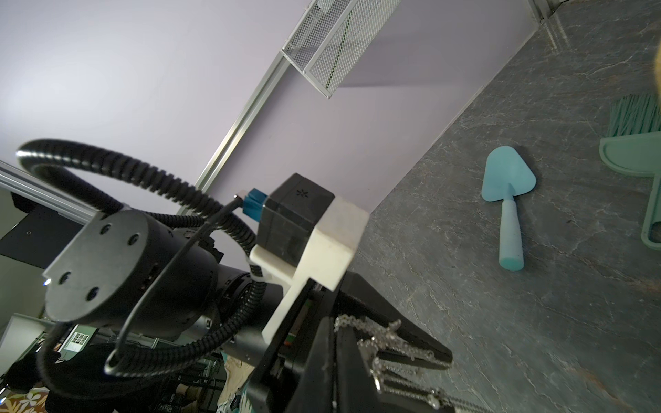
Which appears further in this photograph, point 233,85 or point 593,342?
point 233,85

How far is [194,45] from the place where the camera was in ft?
1.50

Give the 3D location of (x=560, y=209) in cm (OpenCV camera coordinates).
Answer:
(29.9, 1.1, 30.2)

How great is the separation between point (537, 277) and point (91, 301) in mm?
412

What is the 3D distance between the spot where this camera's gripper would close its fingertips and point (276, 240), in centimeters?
4.5

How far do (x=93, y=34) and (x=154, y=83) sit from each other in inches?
4.33

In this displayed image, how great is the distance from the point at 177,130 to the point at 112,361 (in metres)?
0.53

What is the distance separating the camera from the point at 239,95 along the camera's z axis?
1.659ft

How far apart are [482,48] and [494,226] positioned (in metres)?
0.43

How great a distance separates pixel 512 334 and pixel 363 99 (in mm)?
486

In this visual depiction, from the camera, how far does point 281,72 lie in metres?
0.48

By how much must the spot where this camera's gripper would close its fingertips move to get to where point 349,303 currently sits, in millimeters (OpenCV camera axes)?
(11, 13, 59)

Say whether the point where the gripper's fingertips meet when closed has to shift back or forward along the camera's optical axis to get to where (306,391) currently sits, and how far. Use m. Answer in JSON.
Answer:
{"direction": "back", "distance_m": 0.035}

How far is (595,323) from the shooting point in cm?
23.2

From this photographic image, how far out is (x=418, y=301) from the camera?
1.293 feet

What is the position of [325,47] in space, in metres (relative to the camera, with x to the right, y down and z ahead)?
(-0.011, -0.226, 0.367)

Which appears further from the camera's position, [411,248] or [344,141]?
[344,141]

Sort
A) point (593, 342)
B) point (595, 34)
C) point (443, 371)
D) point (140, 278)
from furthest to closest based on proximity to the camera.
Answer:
point (595, 34), point (443, 371), point (593, 342), point (140, 278)

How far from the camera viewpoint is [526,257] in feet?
1.00

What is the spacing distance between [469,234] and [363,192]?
318 millimetres

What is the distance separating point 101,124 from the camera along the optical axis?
491mm

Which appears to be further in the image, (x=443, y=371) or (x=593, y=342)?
(x=443, y=371)

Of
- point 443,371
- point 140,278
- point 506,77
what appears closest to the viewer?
point 140,278

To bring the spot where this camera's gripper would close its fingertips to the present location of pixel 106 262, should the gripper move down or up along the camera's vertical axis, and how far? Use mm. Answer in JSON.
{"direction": "up", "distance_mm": 21}

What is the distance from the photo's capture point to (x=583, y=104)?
0.34 m

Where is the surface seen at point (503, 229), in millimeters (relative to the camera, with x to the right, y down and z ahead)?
(238, 38, 321)

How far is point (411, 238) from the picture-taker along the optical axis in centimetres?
47.5
